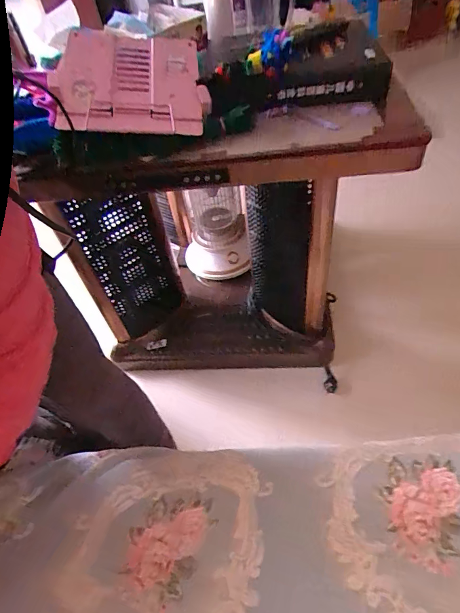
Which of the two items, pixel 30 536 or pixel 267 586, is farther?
pixel 30 536

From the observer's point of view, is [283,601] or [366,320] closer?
[283,601]

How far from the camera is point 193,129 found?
60.2 centimetres

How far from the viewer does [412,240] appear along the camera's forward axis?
1.38 meters

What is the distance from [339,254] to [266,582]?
3.954 ft

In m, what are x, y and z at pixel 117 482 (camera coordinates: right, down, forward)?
(-0.169, 0.263, 0.570)

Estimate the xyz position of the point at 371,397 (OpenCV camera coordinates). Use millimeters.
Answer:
(381, 246, 1026)

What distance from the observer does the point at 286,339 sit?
3.757ft

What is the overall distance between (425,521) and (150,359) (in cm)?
88.8

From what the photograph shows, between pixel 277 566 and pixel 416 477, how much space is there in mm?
218

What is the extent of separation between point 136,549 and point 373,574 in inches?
11.43

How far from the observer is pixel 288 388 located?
1088 mm

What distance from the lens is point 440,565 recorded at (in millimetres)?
448

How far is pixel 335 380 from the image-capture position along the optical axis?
3.506 ft

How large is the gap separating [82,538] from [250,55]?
0.76 m

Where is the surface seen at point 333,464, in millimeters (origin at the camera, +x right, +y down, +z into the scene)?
(145, 222, 536)

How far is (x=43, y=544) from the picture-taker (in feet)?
1.67

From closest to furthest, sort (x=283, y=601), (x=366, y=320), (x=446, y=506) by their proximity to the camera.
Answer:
(x=283, y=601)
(x=446, y=506)
(x=366, y=320)

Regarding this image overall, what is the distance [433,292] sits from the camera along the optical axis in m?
1.46

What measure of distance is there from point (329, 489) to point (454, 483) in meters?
0.16

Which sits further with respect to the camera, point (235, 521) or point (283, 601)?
point (235, 521)

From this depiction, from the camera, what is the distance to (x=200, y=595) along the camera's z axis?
17.62 inches

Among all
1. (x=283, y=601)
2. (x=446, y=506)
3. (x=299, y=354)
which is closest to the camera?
(x=283, y=601)
